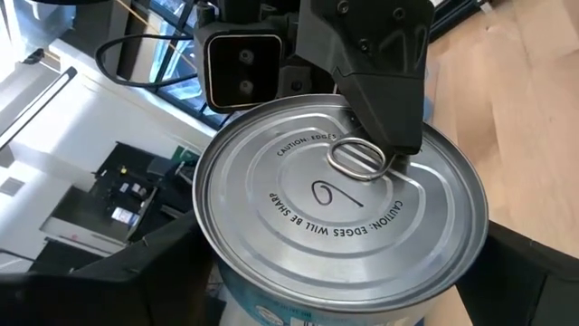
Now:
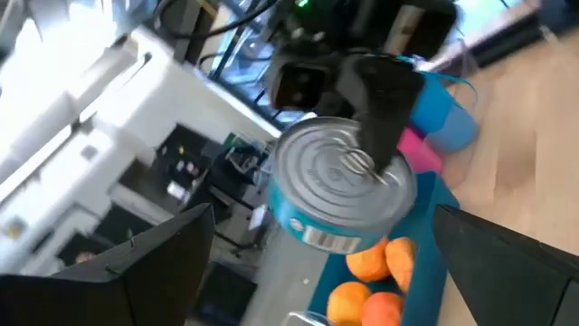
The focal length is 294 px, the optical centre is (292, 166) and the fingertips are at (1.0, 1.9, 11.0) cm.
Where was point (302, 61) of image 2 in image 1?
[238, 28]
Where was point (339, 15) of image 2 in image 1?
out of view
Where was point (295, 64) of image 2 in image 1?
[227, 34]
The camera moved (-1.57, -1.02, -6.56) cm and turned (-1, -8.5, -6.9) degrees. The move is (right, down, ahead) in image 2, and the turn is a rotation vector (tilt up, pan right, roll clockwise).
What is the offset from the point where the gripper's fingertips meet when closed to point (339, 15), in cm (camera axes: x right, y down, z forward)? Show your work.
In image 1: out of view, so can't triangulate
Depth ~ 20.8 cm
Right of the camera = (x - centre x) * depth / focal length = (339 - 292) * 20.8 / 294 = 3.3 cm
Down from the camera = (y - centre y) * depth / focal length = (15 - 166) * 20.8 / 294 = -10.7 cm
From the fingertips = (right, down, depth) - fingertips = (3.3, -10.7, 20.8) - (1.0, 1.9, 11.0) = (2.3, -12.6, 9.8) cm
Would closing now pinch that exact spot? no
